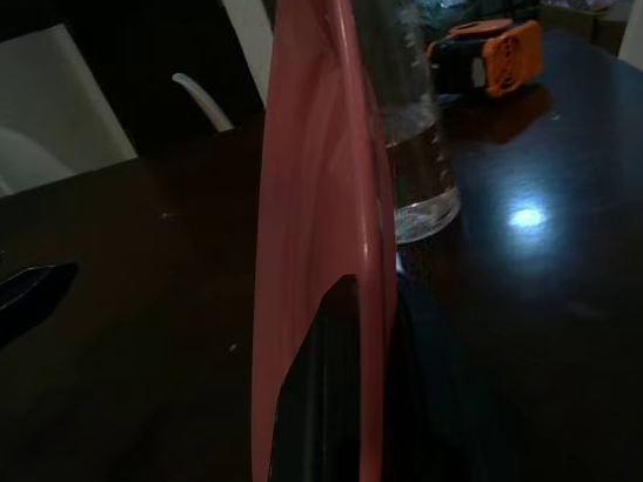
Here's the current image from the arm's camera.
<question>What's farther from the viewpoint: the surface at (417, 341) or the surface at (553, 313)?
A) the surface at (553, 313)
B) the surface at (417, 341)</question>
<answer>A)</answer>
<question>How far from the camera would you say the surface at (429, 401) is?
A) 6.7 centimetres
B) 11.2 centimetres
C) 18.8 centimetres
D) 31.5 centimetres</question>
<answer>A)</answer>
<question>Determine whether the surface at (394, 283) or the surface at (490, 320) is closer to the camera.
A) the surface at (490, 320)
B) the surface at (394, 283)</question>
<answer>B)</answer>
